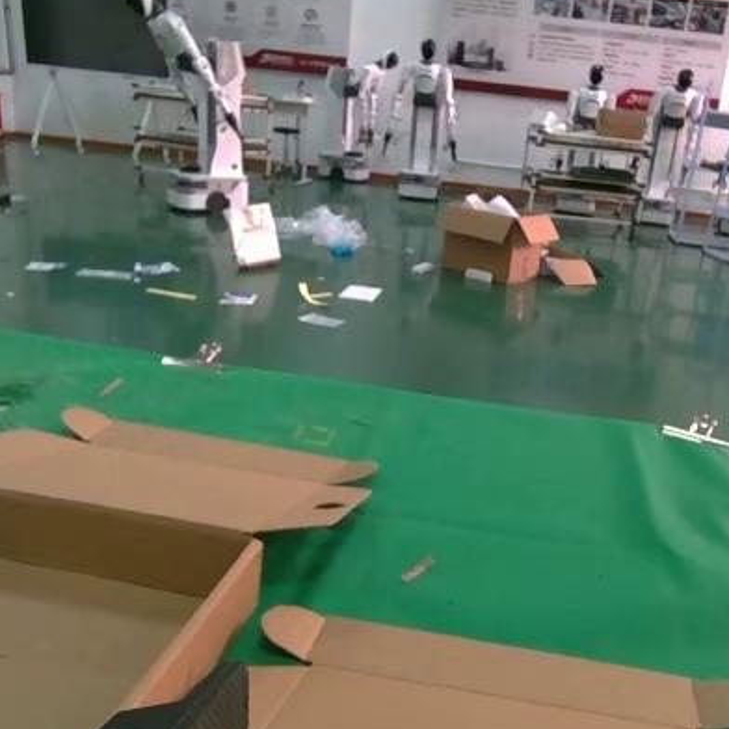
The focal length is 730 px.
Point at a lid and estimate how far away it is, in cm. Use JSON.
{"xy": [92, 426], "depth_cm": 69.8}
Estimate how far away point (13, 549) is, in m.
0.503
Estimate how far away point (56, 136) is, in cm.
726.1
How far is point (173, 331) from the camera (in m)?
3.131
